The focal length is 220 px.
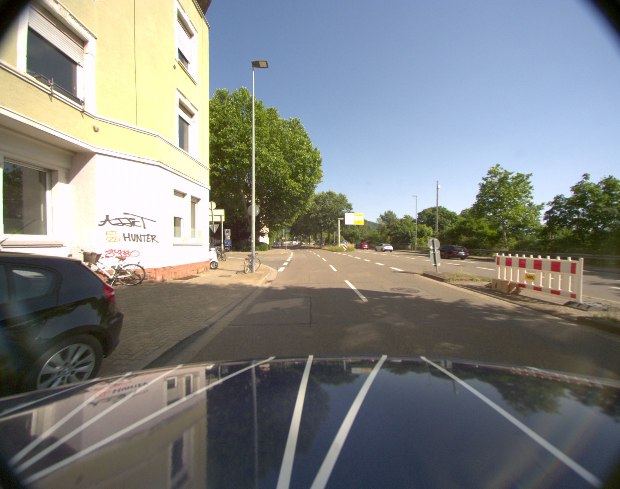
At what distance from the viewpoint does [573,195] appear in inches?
672

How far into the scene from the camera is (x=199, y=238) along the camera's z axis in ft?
33.2

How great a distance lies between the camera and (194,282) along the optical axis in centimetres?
845

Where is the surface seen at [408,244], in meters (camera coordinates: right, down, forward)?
(19.39, -0.40, 43.32)

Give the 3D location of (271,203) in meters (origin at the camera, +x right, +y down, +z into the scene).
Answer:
(-5.94, -6.47, 32.63)

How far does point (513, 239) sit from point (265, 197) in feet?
117

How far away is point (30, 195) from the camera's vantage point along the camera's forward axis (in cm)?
638

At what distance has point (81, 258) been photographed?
20.9 feet

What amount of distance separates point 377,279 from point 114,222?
9433 millimetres

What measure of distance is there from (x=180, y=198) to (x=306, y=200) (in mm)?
28268

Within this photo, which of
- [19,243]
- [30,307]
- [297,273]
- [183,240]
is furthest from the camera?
[297,273]

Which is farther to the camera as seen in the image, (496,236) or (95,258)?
(496,236)

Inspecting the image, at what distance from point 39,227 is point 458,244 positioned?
1502 inches

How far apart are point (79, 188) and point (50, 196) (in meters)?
0.67

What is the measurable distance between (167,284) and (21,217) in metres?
4.24

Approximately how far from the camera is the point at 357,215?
145 ft

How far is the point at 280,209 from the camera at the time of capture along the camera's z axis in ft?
107

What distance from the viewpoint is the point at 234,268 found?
13.4 meters

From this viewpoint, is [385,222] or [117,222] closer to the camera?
[117,222]

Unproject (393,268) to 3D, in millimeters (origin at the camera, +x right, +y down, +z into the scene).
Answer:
(4717, 1267, 12495)

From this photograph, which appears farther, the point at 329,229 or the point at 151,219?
the point at 329,229

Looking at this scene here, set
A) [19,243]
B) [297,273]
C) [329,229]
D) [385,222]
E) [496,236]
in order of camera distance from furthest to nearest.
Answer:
[385,222] > [329,229] > [496,236] > [297,273] > [19,243]

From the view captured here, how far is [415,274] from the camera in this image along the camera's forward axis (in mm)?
10573
